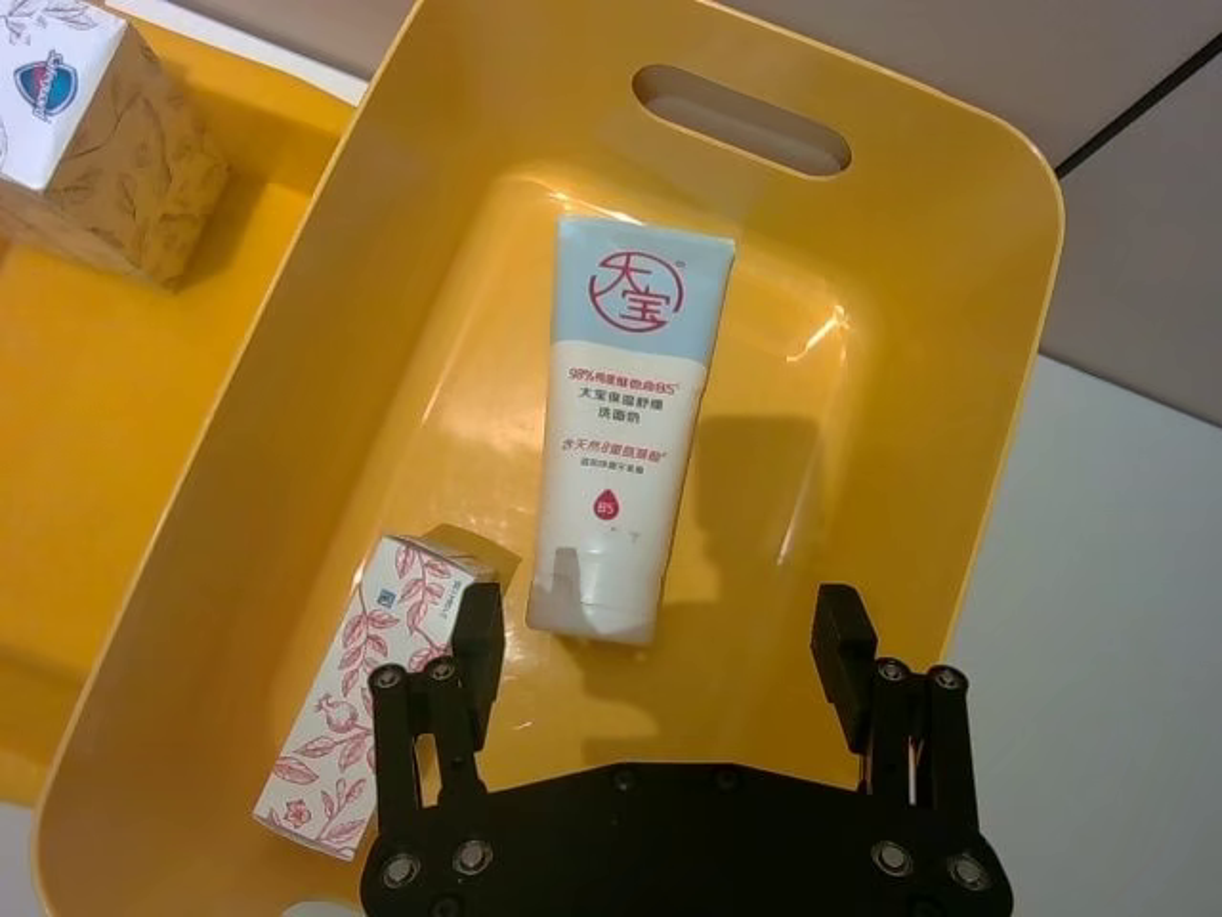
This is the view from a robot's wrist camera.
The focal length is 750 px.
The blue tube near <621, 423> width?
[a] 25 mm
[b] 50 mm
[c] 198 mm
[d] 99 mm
[b] 50 mm
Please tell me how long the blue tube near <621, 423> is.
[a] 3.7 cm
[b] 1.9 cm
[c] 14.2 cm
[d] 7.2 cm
[c] 14.2 cm
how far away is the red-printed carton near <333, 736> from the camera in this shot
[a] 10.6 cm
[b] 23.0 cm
[b] 23.0 cm
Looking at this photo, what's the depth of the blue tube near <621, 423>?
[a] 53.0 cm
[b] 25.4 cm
[b] 25.4 cm
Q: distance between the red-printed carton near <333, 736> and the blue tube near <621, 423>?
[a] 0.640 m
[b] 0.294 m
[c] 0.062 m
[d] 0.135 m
[d] 0.135 m
